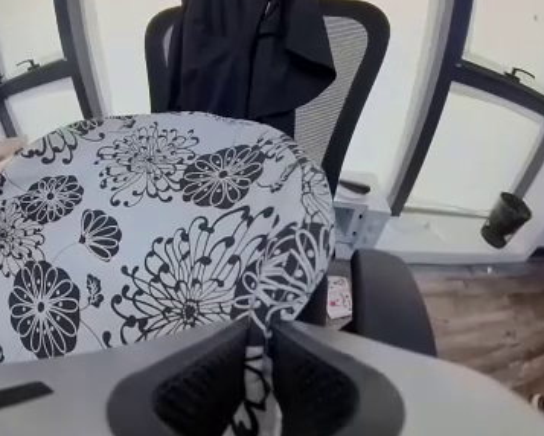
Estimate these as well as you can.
Which has the larger depth value, the surface at (133,81) or the dark jacket at (250,2)?

the surface at (133,81)

Is it the surface at (78,269) or the surface at (133,44) that's farther from the camera?

the surface at (133,44)

What depth does the camera see the surface at (337,270) at, in cm? No need to be exact.

approx. 99 cm

So how far is the dark jacket at (250,2) from the surface at (92,32), in cm? No need to be exact.

approx. 93 cm

Between the surface at (119,110) and the surface at (364,206), how far is it, in cm? No need to be exact.

approx. 121 cm

How far is the surface at (119,110) from where the picture was taken, in cm? No need to be exact.

approx. 93 cm

how far away is the surface at (364,206) from the camera in this shot
Answer in cm. No need to be exact.

approx. 84 cm

Please report the distance between the lens and the surface at (92,32). Answer in cm. No need to be exact.

approx. 66 cm

